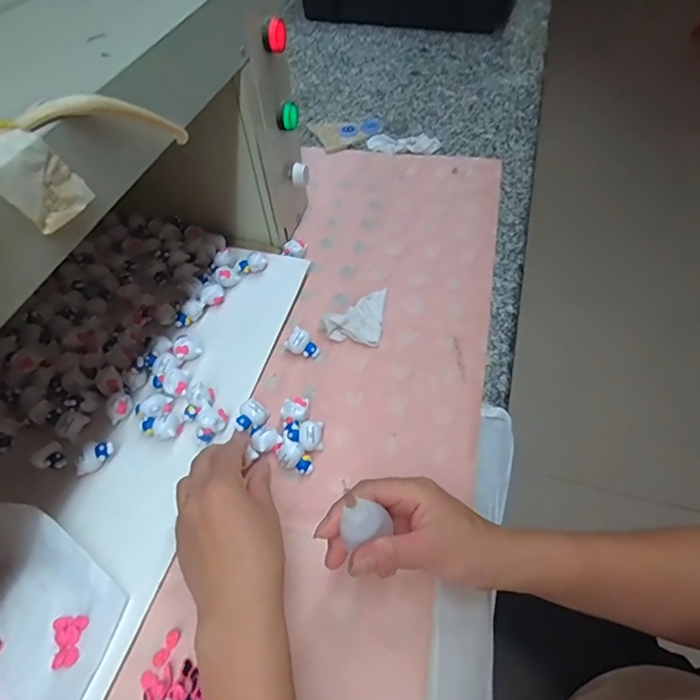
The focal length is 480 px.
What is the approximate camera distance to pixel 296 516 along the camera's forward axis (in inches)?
15.65

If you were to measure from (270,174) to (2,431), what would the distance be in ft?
1.197

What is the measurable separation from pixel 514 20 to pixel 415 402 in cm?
105.3

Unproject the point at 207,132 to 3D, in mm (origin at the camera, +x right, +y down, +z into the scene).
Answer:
(-169, -258, 575)

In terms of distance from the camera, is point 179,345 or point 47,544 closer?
point 47,544

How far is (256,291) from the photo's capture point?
0.547 meters

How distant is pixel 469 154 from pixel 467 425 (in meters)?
0.470

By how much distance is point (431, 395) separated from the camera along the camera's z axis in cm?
46.3

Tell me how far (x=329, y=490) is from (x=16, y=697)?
249mm

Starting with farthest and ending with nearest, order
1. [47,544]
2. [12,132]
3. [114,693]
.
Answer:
[47,544] > [114,693] > [12,132]

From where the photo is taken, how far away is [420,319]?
1.702 feet

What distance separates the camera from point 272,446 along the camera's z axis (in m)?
0.429

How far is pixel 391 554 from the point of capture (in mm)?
303

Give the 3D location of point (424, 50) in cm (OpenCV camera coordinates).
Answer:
(15.4, -61.9, 100.1)

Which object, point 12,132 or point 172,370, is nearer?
point 12,132

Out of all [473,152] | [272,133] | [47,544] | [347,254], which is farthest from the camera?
[473,152]

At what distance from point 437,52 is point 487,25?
0.628ft

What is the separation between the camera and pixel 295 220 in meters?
0.634

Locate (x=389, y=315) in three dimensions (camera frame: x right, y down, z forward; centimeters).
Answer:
(4.2, -3.7, 52.5)

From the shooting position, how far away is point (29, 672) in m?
0.329

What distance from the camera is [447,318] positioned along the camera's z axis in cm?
51.7

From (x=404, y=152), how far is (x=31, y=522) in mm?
655

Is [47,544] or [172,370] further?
[172,370]
